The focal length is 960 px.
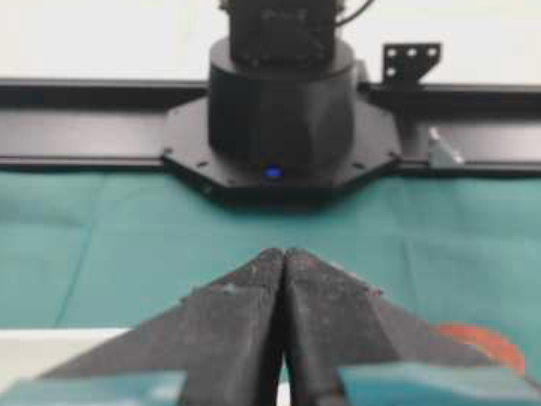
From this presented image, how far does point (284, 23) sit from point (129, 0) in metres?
2.817

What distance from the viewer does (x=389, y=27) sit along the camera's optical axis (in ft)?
10.248

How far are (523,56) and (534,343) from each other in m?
2.906

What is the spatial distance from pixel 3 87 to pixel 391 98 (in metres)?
0.378

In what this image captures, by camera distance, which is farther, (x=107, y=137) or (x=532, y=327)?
(x=107, y=137)

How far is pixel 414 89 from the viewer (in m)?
0.937

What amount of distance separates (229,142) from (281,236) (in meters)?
0.104

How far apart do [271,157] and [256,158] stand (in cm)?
1.3

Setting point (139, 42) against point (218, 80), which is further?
point (139, 42)

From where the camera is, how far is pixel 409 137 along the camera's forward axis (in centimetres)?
89.5

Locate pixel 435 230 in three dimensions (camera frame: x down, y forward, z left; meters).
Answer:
(0.022, 0.759, -0.130)

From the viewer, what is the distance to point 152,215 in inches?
30.43

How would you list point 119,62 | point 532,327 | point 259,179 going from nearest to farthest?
point 532,327 < point 259,179 < point 119,62

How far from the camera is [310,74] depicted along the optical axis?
2.503 ft

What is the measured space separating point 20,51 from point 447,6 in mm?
1448

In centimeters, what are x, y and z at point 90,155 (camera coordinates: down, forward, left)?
(-4.2, 85.5, 16.0)

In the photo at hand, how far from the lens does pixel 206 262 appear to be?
714 millimetres

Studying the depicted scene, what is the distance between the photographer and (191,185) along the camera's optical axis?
2.660 ft

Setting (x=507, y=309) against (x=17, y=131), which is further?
(x=17, y=131)

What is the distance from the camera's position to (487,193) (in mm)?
805

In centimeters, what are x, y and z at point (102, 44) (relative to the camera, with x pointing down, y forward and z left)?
(-50.1, 304.5, 52.9)

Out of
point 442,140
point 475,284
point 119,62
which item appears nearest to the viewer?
point 475,284

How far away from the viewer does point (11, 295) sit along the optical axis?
0.440ft
